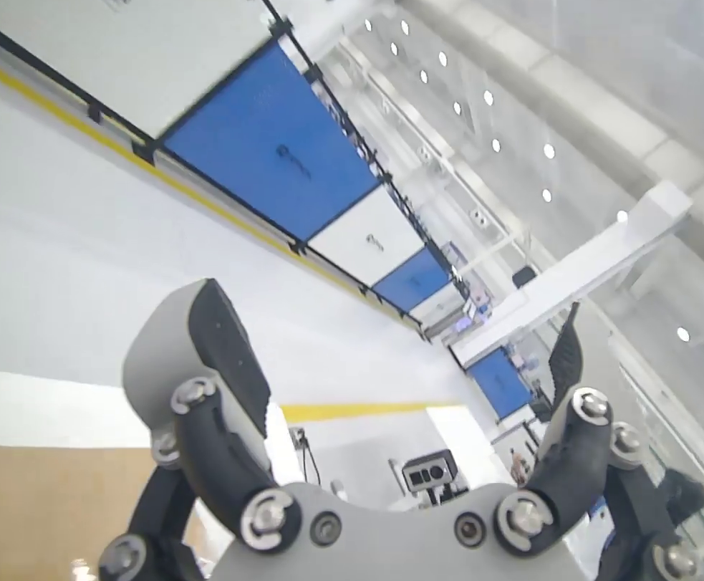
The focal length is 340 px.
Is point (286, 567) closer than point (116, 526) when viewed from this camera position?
Yes

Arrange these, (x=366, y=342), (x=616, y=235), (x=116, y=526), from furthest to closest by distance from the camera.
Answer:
(x=616, y=235) > (x=366, y=342) > (x=116, y=526)

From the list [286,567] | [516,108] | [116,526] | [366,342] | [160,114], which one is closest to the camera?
[286,567]

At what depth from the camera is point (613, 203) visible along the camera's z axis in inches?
180.14

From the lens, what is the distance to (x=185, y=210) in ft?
7.298

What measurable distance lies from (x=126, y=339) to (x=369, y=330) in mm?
2644

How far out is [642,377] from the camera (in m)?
5.295

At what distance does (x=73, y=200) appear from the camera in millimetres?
1551

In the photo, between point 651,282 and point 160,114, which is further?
point 651,282

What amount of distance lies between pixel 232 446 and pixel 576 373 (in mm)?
88

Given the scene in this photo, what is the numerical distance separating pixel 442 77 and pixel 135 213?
643.8 cm

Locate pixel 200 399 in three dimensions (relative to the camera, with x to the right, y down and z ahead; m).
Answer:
(-0.034, 0.024, 0.080)

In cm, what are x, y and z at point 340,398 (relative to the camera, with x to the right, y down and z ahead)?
(-7.6, 76.0, 242.6)

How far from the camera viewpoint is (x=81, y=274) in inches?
53.95

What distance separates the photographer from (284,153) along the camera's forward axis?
2.543 metres

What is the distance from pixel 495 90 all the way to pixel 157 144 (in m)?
5.343

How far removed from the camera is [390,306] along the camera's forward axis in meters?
5.114

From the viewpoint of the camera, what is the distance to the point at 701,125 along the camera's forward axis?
10.625 ft

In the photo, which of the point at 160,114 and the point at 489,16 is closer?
the point at 160,114

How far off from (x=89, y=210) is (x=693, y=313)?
6933 millimetres

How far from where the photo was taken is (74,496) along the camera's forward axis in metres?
0.276

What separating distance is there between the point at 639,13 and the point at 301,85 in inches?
155.26

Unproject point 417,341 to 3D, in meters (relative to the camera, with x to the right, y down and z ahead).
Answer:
(1.030, 0.792, 5.251)
